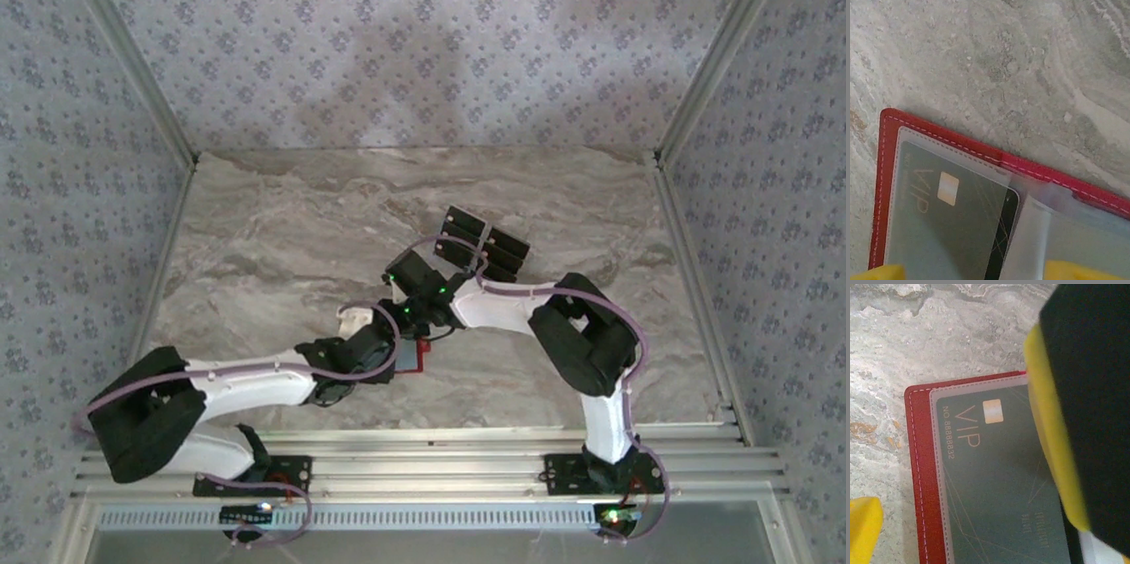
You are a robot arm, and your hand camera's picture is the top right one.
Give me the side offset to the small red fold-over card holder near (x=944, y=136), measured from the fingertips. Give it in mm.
It's 11 millimetres to the left.
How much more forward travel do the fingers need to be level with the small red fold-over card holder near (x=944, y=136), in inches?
1.8 inches forward.
